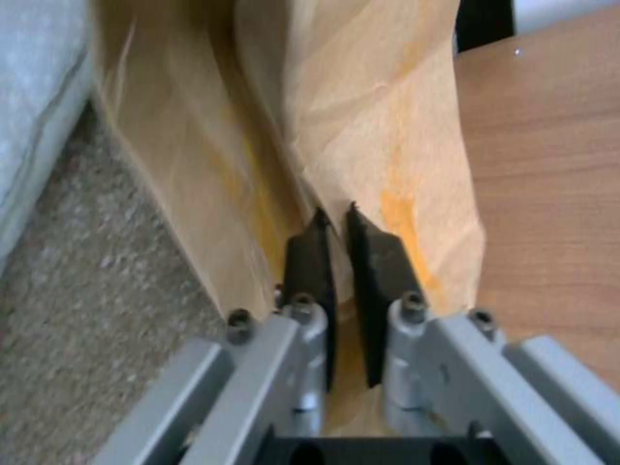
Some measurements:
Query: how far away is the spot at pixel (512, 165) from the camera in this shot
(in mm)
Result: 214 mm
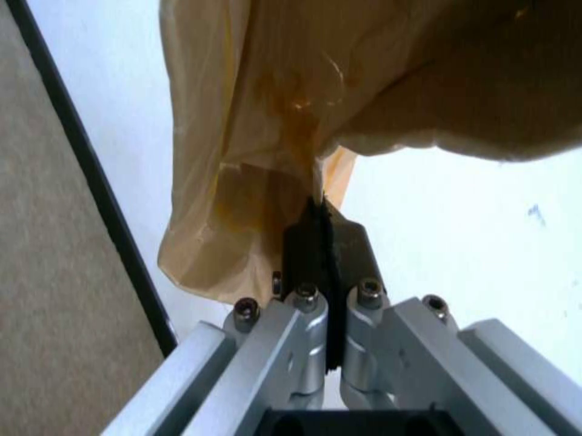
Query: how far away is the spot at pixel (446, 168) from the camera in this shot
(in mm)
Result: 409 mm
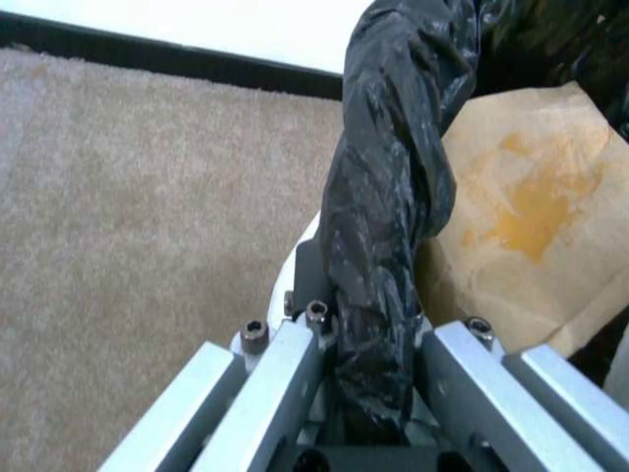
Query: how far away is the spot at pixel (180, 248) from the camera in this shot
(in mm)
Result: 479 mm
